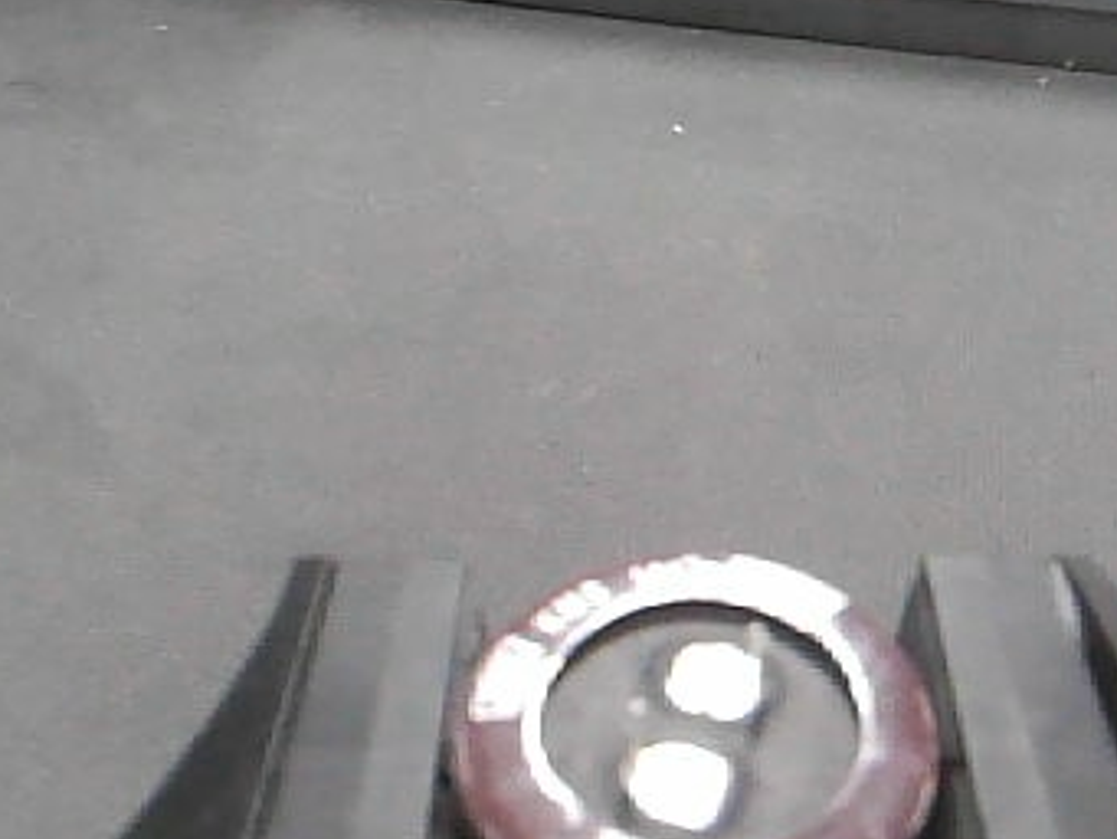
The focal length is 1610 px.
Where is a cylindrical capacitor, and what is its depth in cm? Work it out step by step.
Location: (696, 752)
Endpoints: (466, 816), (928, 816)
Apparent size = 928 - 466 = 462 px
Physical size ≈ 2.5 cm
Depth = focal length · physical size / apparent size = 1610 · 2.5 / 462 = 8.7 cm
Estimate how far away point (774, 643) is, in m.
0.098
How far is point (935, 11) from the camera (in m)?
0.930
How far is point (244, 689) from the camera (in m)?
0.096
